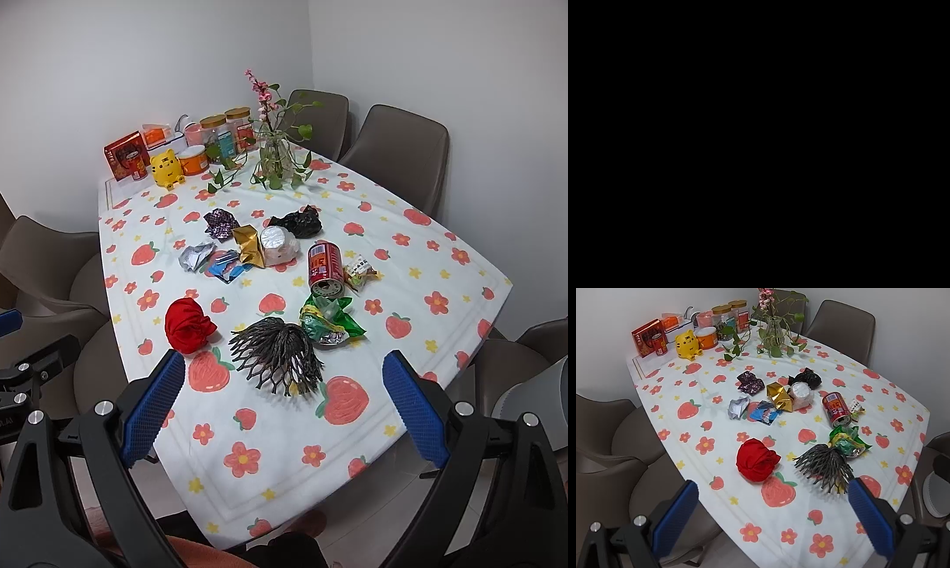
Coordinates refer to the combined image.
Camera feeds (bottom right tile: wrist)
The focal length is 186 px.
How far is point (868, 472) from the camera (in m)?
0.43
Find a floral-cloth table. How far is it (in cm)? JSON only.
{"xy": [801, 535], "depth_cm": 34.6}
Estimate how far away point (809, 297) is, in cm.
114.1
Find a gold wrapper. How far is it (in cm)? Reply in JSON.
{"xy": [778, 394], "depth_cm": 54.1}
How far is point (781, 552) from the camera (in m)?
0.33
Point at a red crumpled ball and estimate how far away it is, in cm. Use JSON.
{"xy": [755, 459], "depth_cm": 37.4}
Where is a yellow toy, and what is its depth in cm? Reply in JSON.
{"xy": [687, 345], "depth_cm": 70.1}
